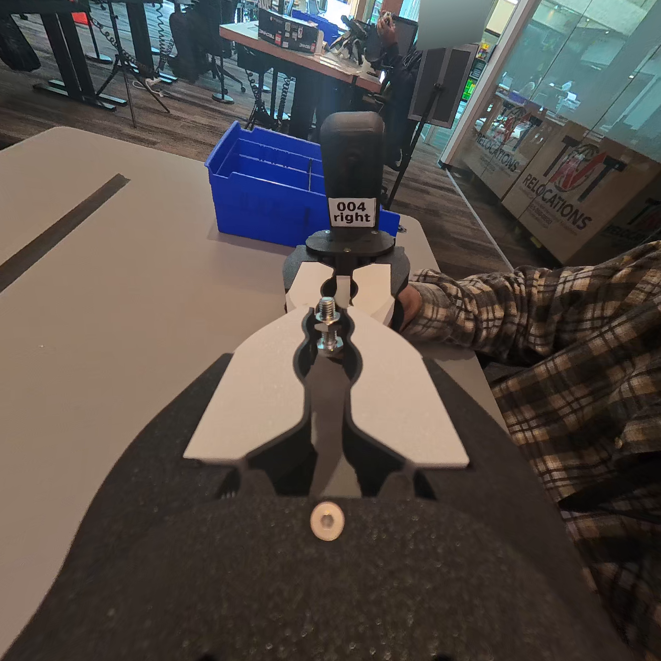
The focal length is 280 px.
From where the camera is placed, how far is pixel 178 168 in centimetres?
53.9

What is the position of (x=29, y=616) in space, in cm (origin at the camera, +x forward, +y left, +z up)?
(16.3, 17.7, -16.9)

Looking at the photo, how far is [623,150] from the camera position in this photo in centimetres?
187.6

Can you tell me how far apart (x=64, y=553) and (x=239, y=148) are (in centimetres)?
58.8

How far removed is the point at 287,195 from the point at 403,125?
1866 millimetres

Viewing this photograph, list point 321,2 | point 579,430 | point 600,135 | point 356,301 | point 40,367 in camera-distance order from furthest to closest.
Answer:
point 321,2, point 600,135, point 579,430, point 40,367, point 356,301

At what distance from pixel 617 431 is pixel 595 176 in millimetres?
2682

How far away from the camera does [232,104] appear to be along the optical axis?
126.38 inches

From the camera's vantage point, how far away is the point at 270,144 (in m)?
0.521

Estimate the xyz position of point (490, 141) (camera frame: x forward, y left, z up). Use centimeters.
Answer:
(308.0, -178.0, 210.1)

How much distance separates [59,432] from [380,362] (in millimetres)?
280

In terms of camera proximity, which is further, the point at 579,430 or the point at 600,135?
the point at 600,135

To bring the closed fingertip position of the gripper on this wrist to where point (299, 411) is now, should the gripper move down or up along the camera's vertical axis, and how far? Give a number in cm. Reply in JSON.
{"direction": "down", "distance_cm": 3.2}

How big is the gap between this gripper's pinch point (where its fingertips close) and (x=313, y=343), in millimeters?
19

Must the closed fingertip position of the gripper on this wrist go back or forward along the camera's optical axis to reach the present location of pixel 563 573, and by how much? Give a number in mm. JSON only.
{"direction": "back", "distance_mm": 96}

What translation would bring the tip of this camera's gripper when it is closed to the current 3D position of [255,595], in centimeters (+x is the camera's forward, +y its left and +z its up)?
(-10.3, 1.0, -4.9)

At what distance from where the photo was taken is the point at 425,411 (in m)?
0.075

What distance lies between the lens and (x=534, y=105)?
8.517ft

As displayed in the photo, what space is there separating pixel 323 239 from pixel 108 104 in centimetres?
335.3

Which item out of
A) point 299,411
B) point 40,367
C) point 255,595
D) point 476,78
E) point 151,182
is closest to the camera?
point 255,595

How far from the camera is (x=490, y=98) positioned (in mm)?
3128

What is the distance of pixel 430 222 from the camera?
99.82 inches

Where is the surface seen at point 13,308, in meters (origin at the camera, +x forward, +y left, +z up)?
(0.280, 0.319, 0.022)

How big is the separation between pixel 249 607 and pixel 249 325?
12.53 inches

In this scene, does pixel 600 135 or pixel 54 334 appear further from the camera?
pixel 600 135

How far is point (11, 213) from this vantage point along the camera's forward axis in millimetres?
359

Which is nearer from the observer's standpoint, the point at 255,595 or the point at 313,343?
the point at 255,595
